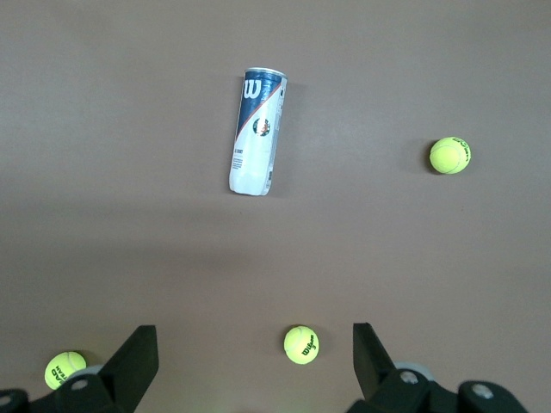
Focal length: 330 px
The ball at x=450, y=152 is roughly 6.8 centimeters across.
Looking through the camera, the can at x=264, y=85 is about 54.3 centimeters away.
The can at x=264, y=85 has a width of 7.0 centimeters.
At full length, the can at x=264, y=85 measures close to 20.8 centimeters.
